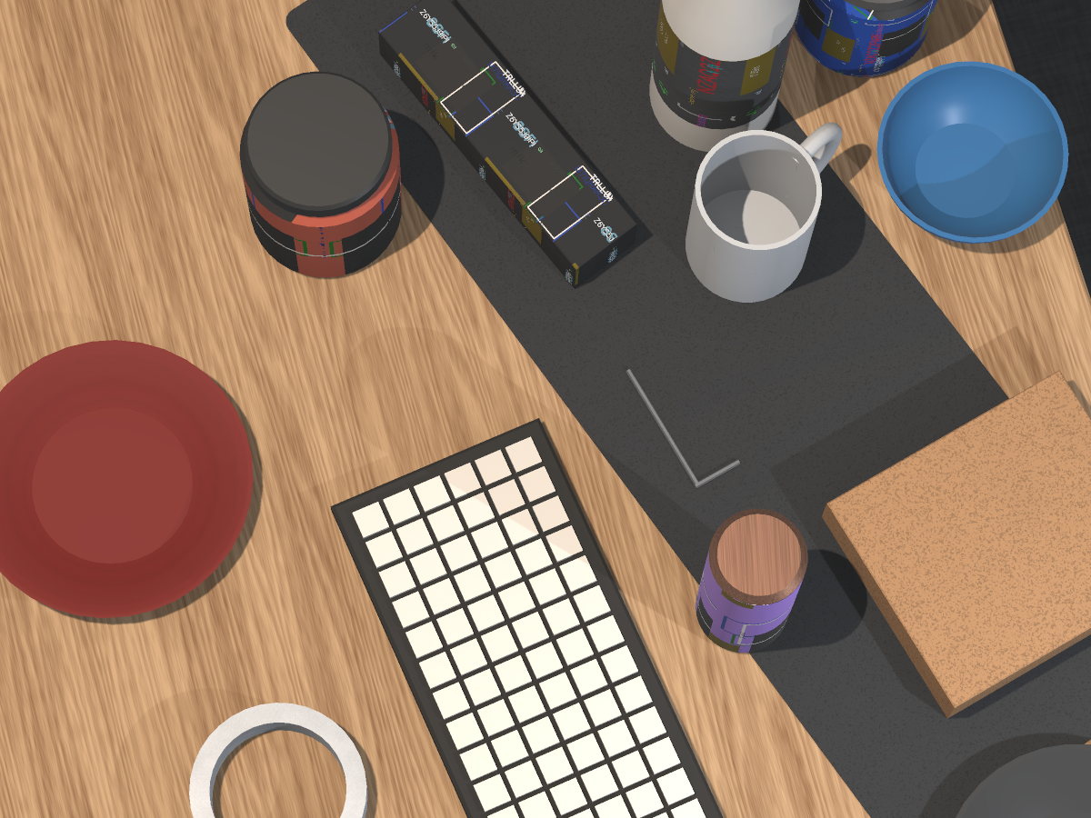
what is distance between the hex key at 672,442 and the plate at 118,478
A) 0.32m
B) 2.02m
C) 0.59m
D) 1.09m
A) 0.32m

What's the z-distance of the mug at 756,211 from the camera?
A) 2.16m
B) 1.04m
A) 2.16m

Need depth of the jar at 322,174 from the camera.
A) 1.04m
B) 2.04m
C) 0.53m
B) 2.04m

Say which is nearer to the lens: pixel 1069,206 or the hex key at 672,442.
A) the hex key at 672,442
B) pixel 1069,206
A) the hex key at 672,442

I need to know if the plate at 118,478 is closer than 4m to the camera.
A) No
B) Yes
B) Yes

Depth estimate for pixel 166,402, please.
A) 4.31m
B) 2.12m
B) 2.12m

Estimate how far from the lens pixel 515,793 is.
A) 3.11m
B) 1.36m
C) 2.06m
C) 2.06m

